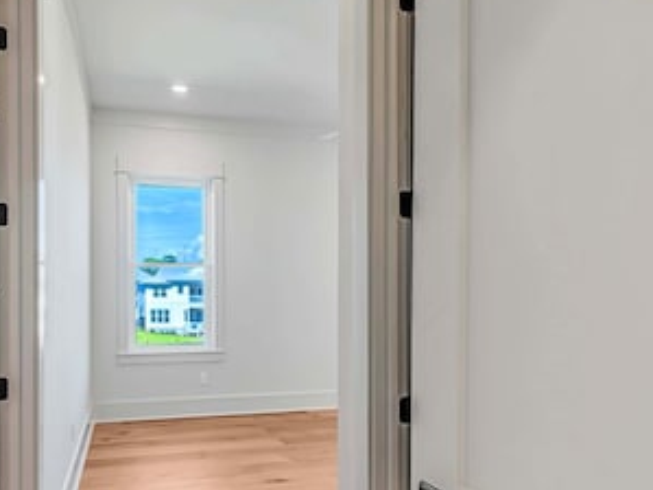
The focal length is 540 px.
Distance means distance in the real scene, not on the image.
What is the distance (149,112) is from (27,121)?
124 inches

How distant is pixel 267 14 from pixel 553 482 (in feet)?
9.89

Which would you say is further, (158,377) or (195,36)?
(158,377)

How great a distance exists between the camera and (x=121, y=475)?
127 inches

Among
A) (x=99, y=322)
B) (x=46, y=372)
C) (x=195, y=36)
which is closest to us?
(x=46, y=372)

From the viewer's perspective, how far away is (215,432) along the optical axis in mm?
4337

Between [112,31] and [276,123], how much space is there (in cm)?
215

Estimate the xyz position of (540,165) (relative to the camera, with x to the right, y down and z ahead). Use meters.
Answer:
(0.25, -0.09, 0.72)

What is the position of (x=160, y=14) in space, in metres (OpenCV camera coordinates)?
(-0.97, -1.29, 3.10)

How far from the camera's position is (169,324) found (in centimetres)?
491

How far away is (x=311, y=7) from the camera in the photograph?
3116mm

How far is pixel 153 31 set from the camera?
3294 mm

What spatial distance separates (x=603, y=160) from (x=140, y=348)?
4.66 m

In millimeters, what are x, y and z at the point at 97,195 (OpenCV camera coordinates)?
(-2063, -423, 4606)

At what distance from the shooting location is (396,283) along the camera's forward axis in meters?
1.59

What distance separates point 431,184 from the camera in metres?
0.90

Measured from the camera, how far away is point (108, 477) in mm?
3174

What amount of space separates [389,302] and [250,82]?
3064 millimetres

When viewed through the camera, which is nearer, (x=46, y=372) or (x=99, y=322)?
(x=46, y=372)

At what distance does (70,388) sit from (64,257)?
795mm

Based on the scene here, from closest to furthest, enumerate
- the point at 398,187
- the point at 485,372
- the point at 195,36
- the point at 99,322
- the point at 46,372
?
the point at 485,372
the point at 398,187
the point at 46,372
the point at 195,36
the point at 99,322

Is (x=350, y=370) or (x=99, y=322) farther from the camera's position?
(x=99, y=322)

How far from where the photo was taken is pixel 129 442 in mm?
3921
